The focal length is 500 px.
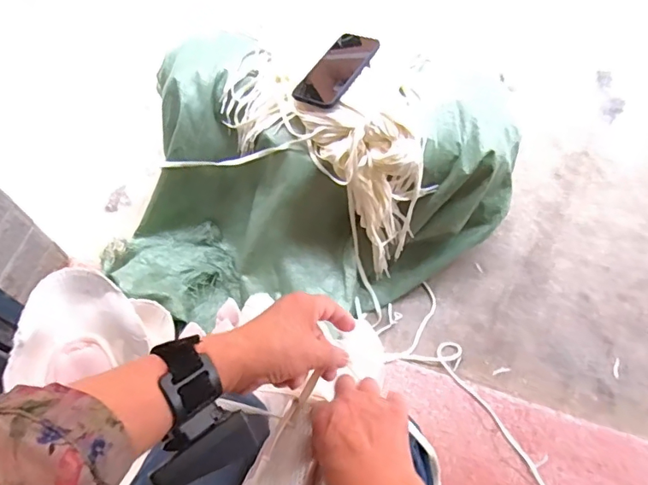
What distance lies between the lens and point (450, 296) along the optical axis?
39.22 inches

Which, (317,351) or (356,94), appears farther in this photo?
(356,94)

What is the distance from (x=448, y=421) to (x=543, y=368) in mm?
218

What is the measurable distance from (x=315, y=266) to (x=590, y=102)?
0.899 meters

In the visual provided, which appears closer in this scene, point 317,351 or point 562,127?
point 317,351

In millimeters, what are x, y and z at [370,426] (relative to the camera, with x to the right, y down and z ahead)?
(35, 138, 378)

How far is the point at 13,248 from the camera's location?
2.945 ft

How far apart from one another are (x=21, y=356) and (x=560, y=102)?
50.70 inches

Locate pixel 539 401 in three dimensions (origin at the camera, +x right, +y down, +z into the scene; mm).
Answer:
(380, 281, 887)

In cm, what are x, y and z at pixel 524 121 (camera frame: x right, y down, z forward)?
(49.3, -29.7, 123.9)

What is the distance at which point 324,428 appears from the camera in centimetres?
38.3

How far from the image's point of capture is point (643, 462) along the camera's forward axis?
0.833 m

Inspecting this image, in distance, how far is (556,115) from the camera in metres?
1.266

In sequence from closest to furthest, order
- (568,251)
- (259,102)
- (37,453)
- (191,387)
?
1. (37,453)
2. (191,387)
3. (259,102)
4. (568,251)

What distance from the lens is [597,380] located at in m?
0.912

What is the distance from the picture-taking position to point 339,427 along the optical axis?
0.379 meters

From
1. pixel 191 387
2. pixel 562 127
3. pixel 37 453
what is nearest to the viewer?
pixel 37 453

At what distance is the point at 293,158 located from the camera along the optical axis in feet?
2.780

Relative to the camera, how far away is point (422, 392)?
89.1 centimetres

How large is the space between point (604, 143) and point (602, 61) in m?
0.347

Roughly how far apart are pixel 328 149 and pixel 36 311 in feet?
1.595

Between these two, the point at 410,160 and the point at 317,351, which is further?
the point at 410,160

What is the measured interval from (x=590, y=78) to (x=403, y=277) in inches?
34.19
